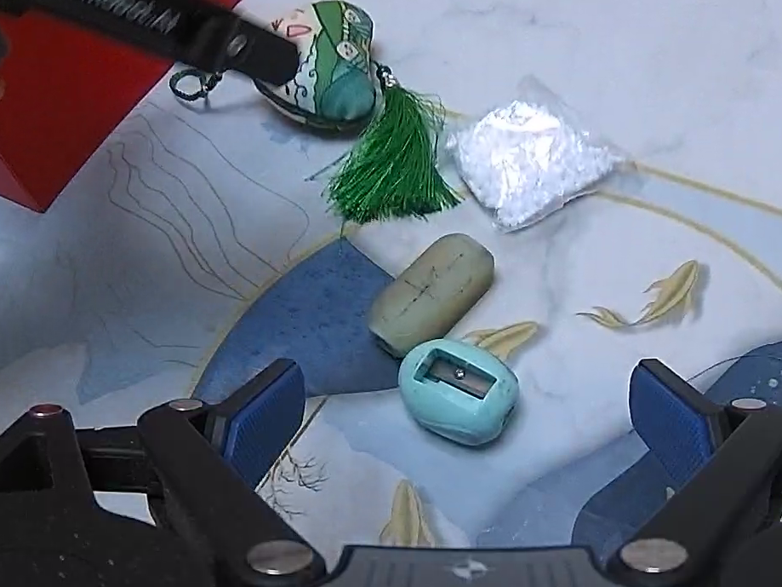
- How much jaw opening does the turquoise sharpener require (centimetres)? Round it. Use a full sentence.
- The breadth of the turquoise sharpener is about 4 cm.
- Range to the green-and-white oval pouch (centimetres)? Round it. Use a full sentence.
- In this image, the depth of the green-and-white oval pouch is roughly 28 cm.
